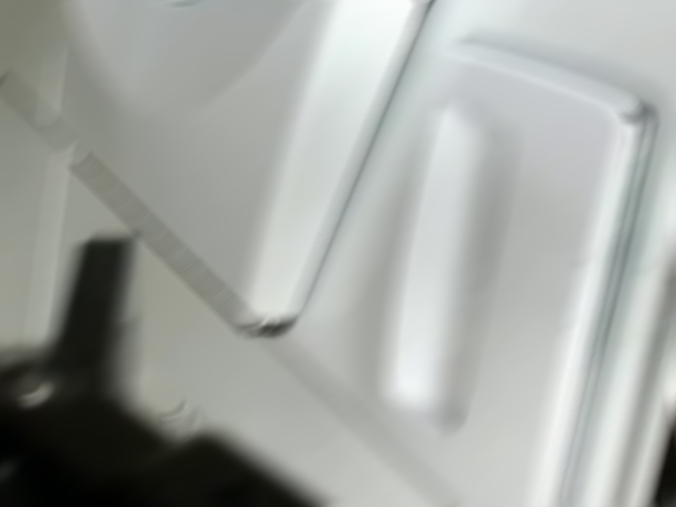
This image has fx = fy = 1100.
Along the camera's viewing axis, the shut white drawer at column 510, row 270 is 34.0 cm out.
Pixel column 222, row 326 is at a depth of 51.0 cm.
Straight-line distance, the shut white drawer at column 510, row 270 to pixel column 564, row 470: 6.0 cm.
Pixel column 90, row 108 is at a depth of 60.6 cm.
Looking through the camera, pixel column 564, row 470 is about 33.8 cm away.
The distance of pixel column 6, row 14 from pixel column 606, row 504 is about 68.5 cm.
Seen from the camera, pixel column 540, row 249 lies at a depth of 33.0 cm.
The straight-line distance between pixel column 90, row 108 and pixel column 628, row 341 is 37.8 cm.
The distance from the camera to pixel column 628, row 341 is 31.7 cm.
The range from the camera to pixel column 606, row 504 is 32.4 cm.
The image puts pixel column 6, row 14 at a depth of 85.7 cm.
